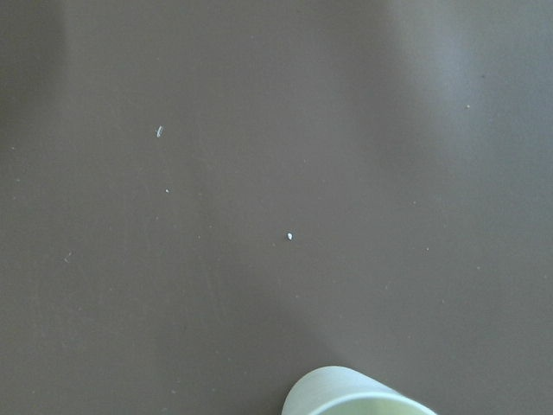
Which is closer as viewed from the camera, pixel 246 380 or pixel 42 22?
pixel 246 380

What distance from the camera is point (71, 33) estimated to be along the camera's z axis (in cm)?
24.7

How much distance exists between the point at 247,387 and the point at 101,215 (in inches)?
5.05

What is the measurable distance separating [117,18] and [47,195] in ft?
0.39

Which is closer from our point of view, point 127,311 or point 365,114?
point 127,311

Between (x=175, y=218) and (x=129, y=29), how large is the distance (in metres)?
0.12

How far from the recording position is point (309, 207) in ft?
0.78

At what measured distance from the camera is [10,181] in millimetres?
234

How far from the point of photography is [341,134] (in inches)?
9.66

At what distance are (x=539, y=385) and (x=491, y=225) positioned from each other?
95 mm

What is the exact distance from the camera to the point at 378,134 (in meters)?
0.25

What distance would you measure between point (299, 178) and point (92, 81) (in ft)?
0.45

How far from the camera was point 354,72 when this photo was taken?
0.25m

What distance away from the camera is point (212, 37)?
0.25m

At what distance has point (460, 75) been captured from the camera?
254 millimetres

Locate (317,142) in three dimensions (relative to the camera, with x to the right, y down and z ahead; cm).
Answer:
(2.5, -4.1, 24.4)

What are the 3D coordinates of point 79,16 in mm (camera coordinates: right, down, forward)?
(-123, -120, 249)

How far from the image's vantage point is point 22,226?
9.07 inches

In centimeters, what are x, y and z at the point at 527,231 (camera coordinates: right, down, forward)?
(15.1, 1.3, 24.2)

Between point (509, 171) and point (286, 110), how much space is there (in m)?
0.14

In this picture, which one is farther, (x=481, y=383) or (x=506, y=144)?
(x=506, y=144)
